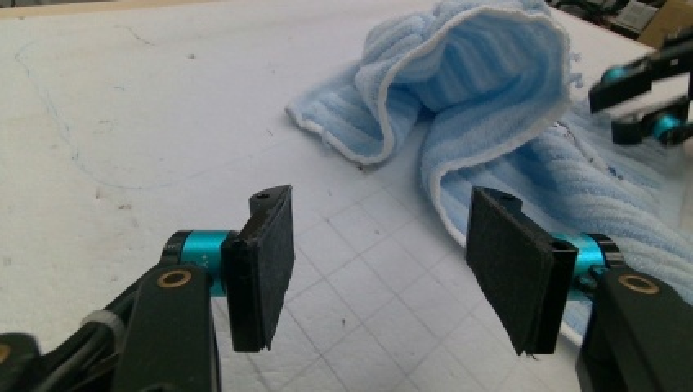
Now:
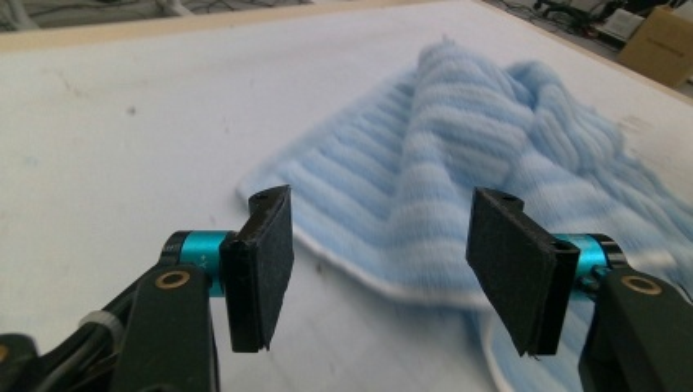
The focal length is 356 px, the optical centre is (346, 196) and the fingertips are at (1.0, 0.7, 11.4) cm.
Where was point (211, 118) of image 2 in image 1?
[258, 62]
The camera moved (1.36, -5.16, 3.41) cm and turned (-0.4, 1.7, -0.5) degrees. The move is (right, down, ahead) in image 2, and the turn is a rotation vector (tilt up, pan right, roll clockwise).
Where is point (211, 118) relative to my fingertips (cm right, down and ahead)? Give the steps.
Same point in image 1: (258, 62)
Lens distortion: small
Corrected for the turn = (258, 62) rotated by (0.4, -1.7, 0.5) degrees = (248, 57)
Shift in y = 57 - 118 = -61 px
Pixels from centre = 57 - 196 = -139 px
Depth = (focal length * move down - pixels from centre * move ahead) / shift = (356 * (-5.16) - (-139) * 3.41) / (-61) = (-1836.96 - (-473.99)) / (-61) = -1362.97 / (-61) = 22.3 cm
Right of the camera = (x - centre x) * depth / focal length = (211 - 346) * 22.3 / 356 = -8.5 cm
Down from the camera = (y - centre y) * depth / focal length = (118 - 196) * 22.3 / 356 = -4.9 cm
From the fingertips = (right, down, depth) - fingertips = (-8.5, -4.9, 22.3) - (1.0, 0.7, 11.4) = (-9.5, -5.6, 10.9) cm
Is that point where the fingertips would close? no
